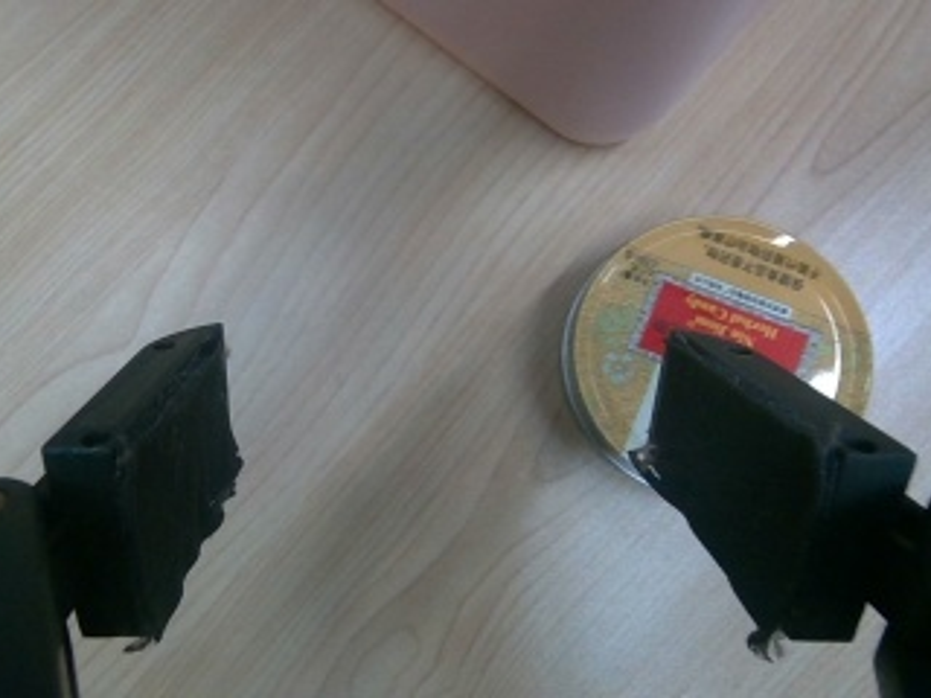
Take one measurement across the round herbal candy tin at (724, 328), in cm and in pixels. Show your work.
Real span ≈ 7.1 cm
Edges: (565, 377), (850, 291)
Apparent span = √((850 − 565)² + (377 − 291)²) = 298 px
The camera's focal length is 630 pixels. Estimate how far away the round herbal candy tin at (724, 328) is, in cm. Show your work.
Depth = focal length × real span ÷ apparent span = 630 × 7.1 ÷ 298 = 15.0 cm
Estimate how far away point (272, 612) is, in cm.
17.8
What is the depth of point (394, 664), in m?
0.173
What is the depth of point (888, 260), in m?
0.173
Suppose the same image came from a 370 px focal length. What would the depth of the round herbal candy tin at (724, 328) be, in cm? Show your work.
Depth = focal length × real span ÷ apparent span = 370 × 7.1 ÷ 298 = 8.8 cm
